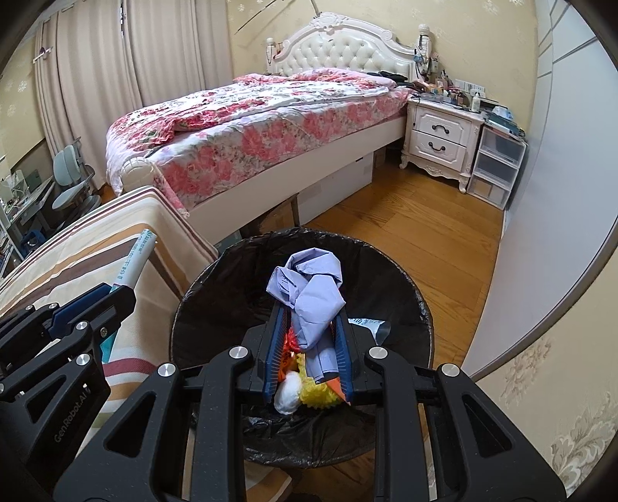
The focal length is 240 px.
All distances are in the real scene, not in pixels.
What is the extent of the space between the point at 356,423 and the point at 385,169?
168.8 centimetres

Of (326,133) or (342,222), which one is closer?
(326,133)

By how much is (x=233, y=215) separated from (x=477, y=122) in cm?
145.6

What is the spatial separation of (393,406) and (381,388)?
12 millimetres

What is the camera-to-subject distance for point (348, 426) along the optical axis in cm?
17.5

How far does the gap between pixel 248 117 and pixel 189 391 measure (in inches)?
31.05

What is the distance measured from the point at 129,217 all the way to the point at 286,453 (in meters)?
0.328

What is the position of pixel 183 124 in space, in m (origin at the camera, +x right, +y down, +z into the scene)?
(-0.365, -0.361, 0.550)

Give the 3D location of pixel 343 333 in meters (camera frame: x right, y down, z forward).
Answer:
(0.014, 0.034, 0.091)

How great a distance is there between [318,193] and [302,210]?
12.2 centimetres

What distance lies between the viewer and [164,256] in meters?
0.269

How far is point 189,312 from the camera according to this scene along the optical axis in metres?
0.239

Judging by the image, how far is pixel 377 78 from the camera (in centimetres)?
117.6

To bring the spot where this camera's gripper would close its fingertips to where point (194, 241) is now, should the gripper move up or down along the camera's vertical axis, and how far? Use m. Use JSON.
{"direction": "up", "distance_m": 0.051}

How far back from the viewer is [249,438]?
151 mm

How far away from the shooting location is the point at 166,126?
1.731 feet

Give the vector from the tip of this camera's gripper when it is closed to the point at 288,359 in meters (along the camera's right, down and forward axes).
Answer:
(-0.029, 0.104, 0.151)

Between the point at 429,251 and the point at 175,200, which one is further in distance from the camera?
the point at 429,251

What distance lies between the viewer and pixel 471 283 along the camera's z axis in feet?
2.836

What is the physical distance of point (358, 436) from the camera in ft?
0.492

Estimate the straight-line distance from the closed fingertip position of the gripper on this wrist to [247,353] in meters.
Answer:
0.058

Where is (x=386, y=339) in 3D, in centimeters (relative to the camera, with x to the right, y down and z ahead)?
(8.6, 10.1, 24.5)

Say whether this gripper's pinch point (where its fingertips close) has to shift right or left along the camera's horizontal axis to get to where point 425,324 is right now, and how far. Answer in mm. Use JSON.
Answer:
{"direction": "right", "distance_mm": 112}

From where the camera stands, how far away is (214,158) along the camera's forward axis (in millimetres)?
624

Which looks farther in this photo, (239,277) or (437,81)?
(437,81)

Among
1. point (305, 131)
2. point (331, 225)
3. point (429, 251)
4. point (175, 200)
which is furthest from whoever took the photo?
point (331, 225)

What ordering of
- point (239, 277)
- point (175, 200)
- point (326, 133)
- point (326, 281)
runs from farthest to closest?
point (326, 133), point (175, 200), point (239, 277), point (326, 281)
